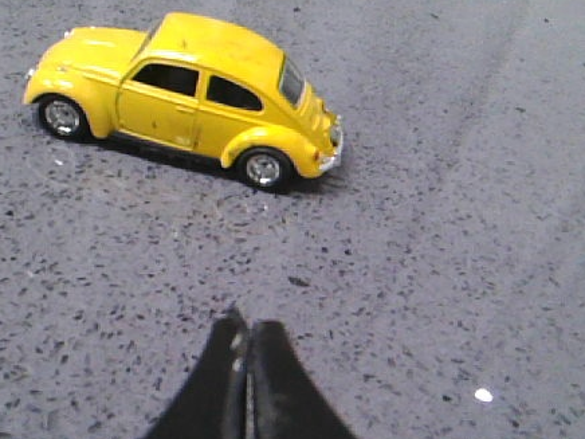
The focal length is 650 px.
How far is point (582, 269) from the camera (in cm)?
22.3
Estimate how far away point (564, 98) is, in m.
0.33
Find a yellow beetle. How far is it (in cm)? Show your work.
Position in the image: (203, 86)
Edges: (44, 55), (341, 129)
Size in pixels = sqrt((341 - 44)^2 + (129 - 55)^2) = 306 px
Actual size: about 10.4 cm
Distance = focal length * actual size / size in pixels = 650 * 10.4 / 306 = 22.1 cm
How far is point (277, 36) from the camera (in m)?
0.32
